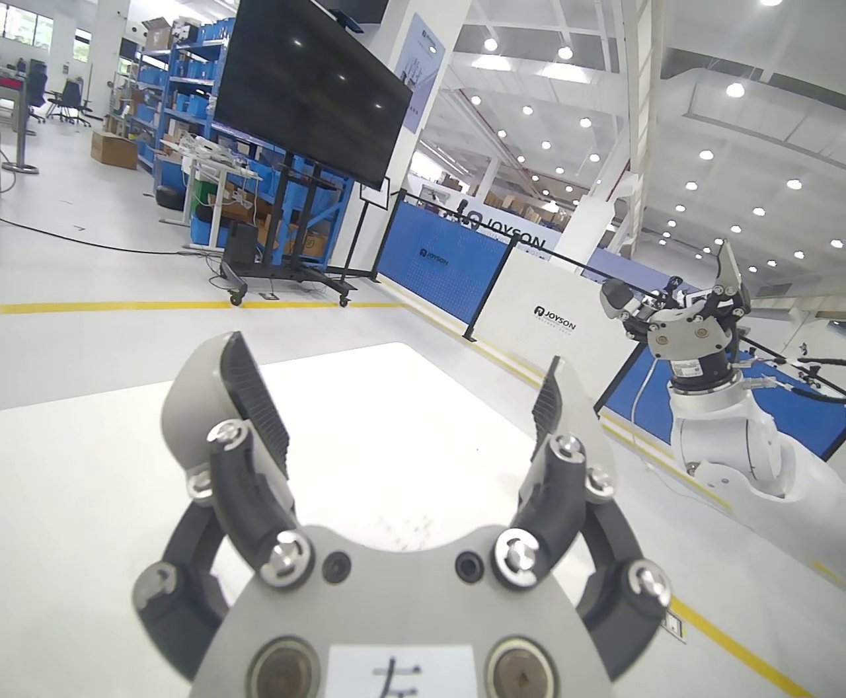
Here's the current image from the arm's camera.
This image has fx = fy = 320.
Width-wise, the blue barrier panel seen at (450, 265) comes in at 0.86 meters.
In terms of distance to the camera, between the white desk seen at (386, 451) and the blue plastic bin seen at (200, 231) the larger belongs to the blue plastic bin.
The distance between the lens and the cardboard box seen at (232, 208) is 2.65 meters.
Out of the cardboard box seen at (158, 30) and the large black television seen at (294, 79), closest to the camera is the large black television.
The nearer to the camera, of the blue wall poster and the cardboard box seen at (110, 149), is the blue wall poster.
